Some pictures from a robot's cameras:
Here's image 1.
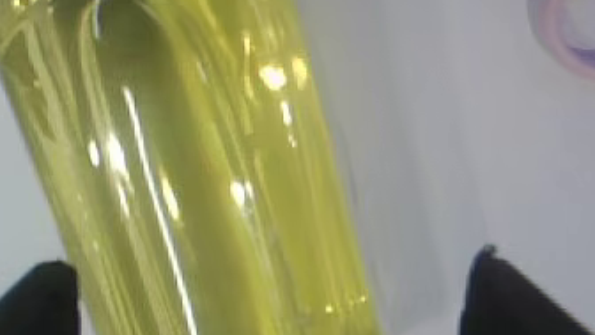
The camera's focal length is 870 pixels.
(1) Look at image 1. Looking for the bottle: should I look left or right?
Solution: left
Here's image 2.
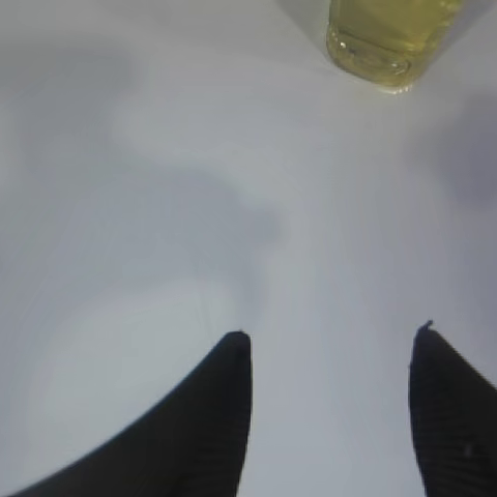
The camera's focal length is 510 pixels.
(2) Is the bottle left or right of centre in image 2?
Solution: right
